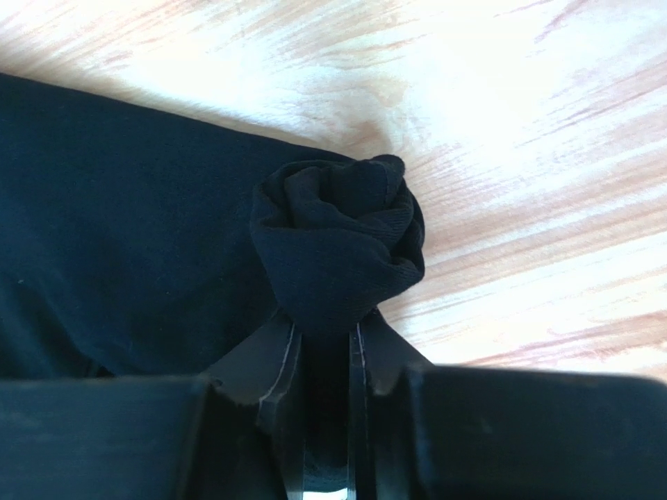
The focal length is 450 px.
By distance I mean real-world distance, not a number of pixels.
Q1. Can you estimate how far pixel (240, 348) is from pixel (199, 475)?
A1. 2 inches

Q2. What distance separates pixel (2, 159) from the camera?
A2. 6 inches

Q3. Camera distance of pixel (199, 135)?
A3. 6 inches

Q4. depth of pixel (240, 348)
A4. 4 inches

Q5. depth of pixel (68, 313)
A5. 7 inches

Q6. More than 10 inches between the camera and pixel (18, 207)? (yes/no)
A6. no

